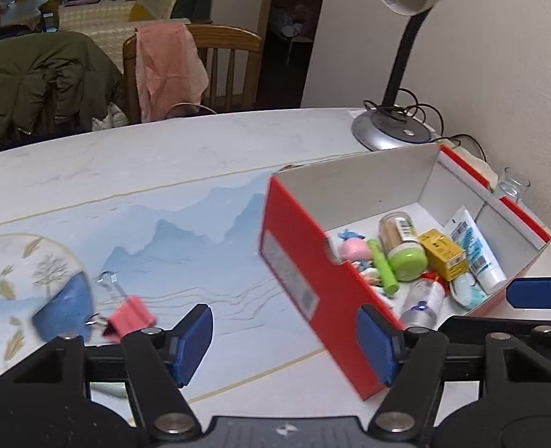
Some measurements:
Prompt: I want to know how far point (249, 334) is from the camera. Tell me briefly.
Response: Looking through the camera, point (249, 334) is about 35.6 cm away.

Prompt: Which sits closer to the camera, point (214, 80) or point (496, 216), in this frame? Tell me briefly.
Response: In the comparison between point (214, 80) and point (496, 216), the closer to the camera is point (496, 216).

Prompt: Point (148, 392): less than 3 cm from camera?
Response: No.

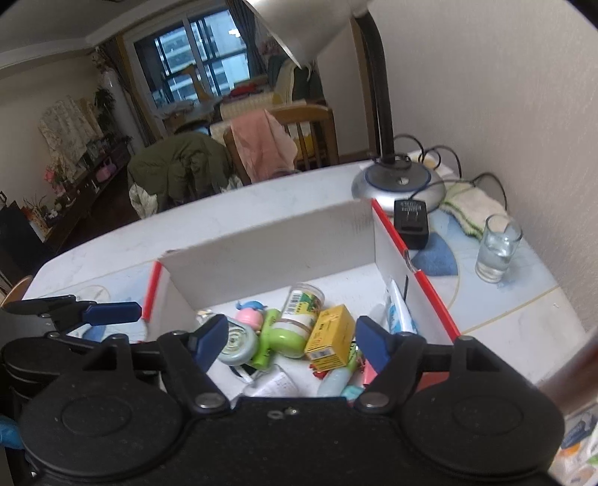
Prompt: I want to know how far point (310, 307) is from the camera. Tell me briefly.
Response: Looking through the camera, point (310, 307) is about 31.0 cm away.

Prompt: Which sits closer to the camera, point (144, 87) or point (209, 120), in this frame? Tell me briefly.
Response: In the comparison between point (144, 87) and point (209, 120), the closer to the camera is point (209, 120).

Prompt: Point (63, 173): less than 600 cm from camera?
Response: Yes.

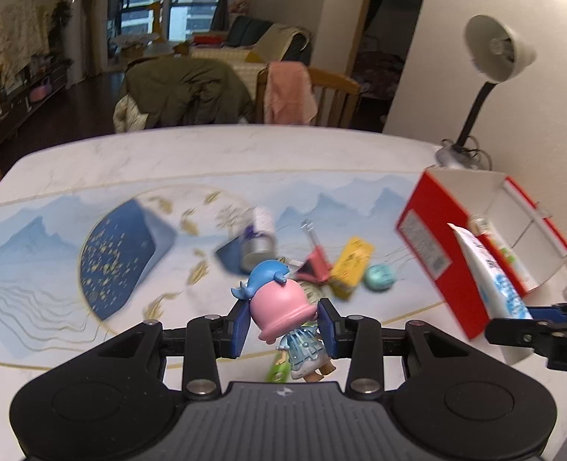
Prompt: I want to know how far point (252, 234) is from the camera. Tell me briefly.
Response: Looking through the camera, point (252, 234) is about 30.3 cm away.

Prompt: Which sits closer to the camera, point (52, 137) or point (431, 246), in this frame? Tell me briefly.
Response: In the comparison between point (52, 137) and point (431, 246), the closer to the camera is point (431, 246).

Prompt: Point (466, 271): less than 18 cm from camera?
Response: No.

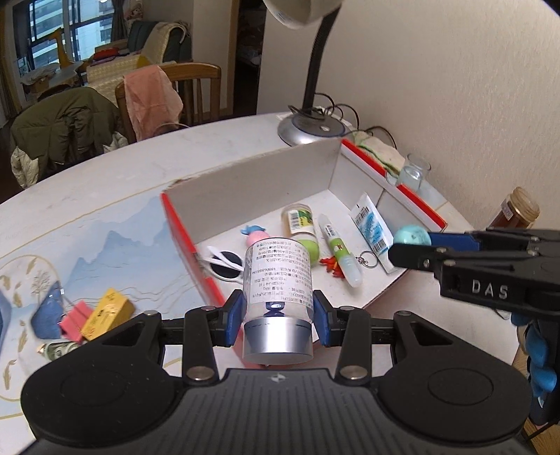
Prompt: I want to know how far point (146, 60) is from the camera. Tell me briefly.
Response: Looking through the camera, point (146, 60) is about 168.4 cm away.

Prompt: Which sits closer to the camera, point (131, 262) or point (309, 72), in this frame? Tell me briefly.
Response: In the comparison between point (131, 262) and point (309, 72), the closer to the camera is point (131, 262).

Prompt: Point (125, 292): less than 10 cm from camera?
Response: No.

